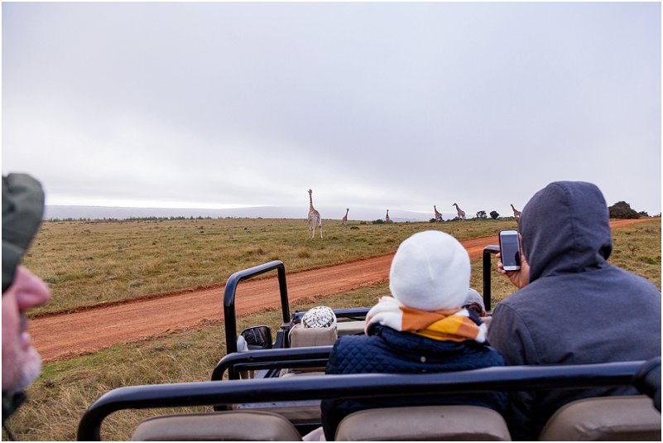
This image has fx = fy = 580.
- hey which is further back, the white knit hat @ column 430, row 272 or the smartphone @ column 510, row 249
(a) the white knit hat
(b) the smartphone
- (b)
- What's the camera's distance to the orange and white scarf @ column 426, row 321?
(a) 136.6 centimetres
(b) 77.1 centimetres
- (a)
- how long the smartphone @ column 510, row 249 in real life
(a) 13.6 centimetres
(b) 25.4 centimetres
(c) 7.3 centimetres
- (a)
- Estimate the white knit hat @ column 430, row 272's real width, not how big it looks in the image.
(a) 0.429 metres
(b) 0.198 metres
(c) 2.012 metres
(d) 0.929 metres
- (b)
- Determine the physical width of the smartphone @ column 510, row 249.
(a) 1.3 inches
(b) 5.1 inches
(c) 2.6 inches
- (c)
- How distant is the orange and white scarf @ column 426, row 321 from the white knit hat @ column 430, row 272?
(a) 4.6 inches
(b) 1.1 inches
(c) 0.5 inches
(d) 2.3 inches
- (a)
